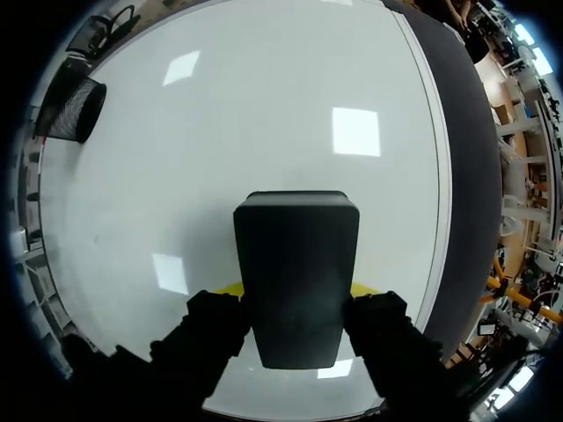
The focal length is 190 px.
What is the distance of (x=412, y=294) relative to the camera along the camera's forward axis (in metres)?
0.118

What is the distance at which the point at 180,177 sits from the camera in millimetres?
108

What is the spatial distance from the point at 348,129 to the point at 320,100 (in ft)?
0.087

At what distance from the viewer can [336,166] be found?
0.108 m

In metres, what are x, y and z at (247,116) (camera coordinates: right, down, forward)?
(-0.029, -0.061, 0.104)

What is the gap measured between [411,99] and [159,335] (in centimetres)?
32.0

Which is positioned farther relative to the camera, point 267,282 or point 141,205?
point 141,205

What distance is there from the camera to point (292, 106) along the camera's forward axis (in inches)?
4.09

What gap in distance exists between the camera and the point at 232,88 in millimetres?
102

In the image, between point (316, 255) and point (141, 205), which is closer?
point (316, 255)

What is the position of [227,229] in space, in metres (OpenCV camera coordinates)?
(-0.041, 0.011, 0.112)

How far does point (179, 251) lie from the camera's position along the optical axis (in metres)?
0.113

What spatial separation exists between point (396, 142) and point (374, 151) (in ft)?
0.066

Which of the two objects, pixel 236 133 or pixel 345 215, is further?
pixel 236 133

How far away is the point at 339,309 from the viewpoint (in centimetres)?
7.7

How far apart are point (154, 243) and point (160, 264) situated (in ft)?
0.057

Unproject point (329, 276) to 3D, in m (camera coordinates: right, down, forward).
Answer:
(0.015, 0.027, 0.073)

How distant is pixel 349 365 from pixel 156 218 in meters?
0.213

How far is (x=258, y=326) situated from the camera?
0.261ft

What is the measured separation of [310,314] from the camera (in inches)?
3.02

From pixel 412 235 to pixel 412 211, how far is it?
17 millimetres
